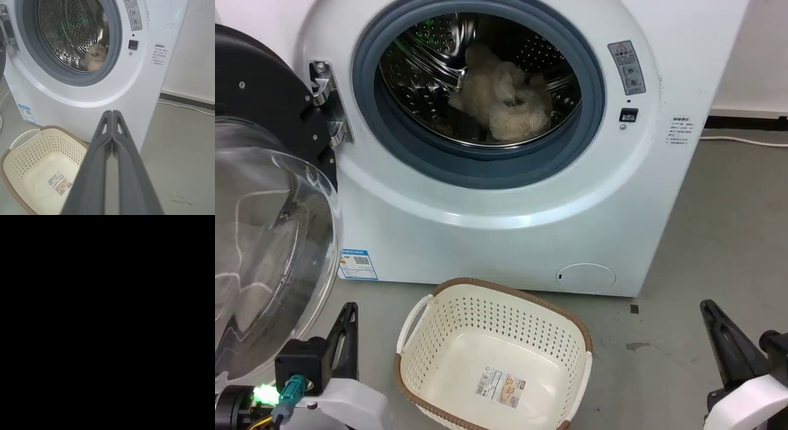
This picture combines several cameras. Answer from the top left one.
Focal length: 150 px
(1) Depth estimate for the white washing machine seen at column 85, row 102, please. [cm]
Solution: About 54.3 centimeters.
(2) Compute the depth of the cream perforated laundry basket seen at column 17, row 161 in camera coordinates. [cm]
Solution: Around 52.5 centimeters.
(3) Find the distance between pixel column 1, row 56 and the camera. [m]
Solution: It's roughly 0.475 meters from the lens.
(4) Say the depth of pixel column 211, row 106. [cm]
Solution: 91.8 centimeters, roughly.
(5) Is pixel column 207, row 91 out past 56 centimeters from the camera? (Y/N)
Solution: Y.
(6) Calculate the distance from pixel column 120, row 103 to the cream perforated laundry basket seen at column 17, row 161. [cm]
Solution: 42.9 centimeters
